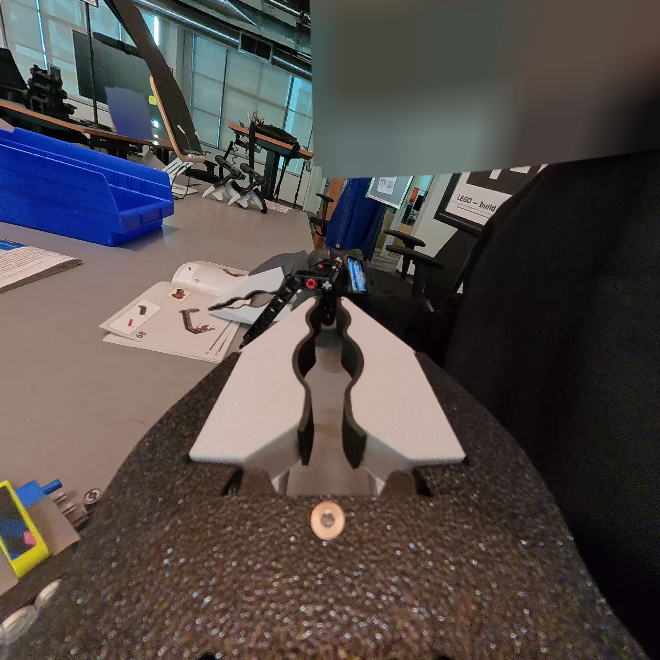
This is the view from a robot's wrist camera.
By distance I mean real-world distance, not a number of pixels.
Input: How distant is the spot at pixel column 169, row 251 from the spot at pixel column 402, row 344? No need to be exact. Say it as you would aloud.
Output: fifty centimetres
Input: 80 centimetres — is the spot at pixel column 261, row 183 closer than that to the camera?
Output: no
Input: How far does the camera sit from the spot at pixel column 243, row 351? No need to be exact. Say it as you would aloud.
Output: ten centimetres
